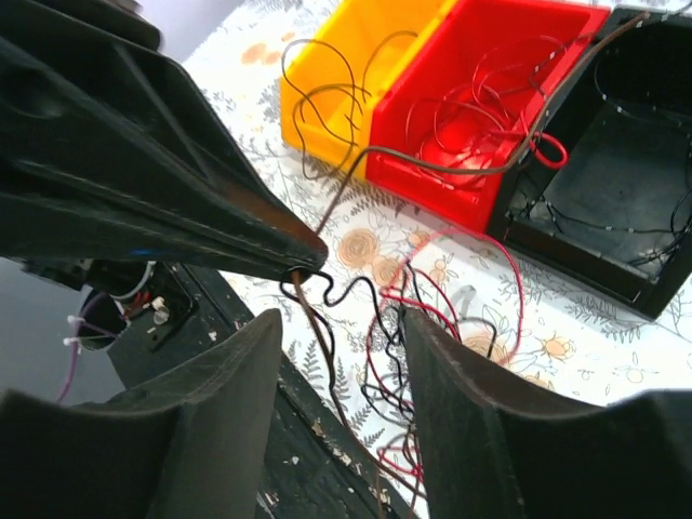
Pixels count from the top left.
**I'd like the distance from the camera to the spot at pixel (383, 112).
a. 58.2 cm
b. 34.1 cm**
b

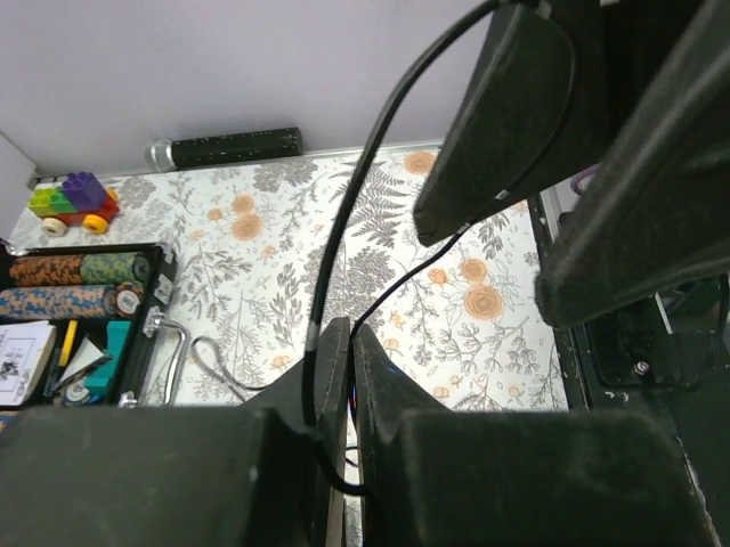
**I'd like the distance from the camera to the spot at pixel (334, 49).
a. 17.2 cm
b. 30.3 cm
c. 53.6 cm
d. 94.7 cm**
c

